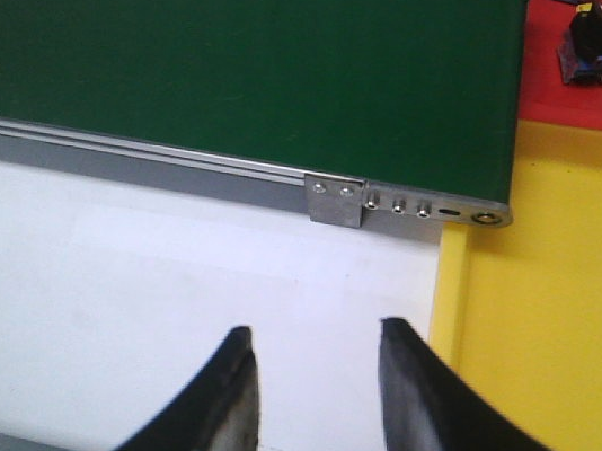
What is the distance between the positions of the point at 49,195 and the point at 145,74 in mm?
123

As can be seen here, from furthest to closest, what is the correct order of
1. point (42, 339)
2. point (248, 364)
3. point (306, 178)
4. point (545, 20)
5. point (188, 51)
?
point (545, 20) > point (42, 339) > point (188, 51) > point (306, 178) > point (248, 364)

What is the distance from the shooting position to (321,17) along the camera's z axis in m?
0.330

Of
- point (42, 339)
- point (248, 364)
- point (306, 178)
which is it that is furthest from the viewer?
point (42, 339)

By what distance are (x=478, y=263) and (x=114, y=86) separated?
0.244m

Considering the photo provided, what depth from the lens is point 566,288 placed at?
0.328 metres

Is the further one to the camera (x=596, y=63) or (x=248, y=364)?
(x=596, y=63)

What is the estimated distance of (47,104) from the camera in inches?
12.95

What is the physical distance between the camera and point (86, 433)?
334 millimetres

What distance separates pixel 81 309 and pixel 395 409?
0.293 metres

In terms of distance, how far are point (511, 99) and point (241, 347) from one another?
247 millimetres

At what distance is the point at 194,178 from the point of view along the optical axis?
38.6 centimetres

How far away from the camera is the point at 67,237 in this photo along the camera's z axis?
0.378 m

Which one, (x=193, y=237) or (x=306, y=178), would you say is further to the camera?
(x=193, y=237)

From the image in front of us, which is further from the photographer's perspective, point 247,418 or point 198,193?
point 198,193

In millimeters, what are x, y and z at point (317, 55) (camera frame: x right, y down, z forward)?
(10, -99, 322)

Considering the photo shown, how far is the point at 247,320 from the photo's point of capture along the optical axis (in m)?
0.348

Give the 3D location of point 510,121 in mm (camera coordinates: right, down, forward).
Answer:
(114, -57, 296)

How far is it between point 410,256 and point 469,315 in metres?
0.050

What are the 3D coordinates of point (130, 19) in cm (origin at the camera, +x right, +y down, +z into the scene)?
(-10.5, -12.6, 34.3)

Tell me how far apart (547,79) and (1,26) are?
1.176ft

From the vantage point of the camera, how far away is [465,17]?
32.1 cm

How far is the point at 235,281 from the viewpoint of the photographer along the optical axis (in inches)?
14.07
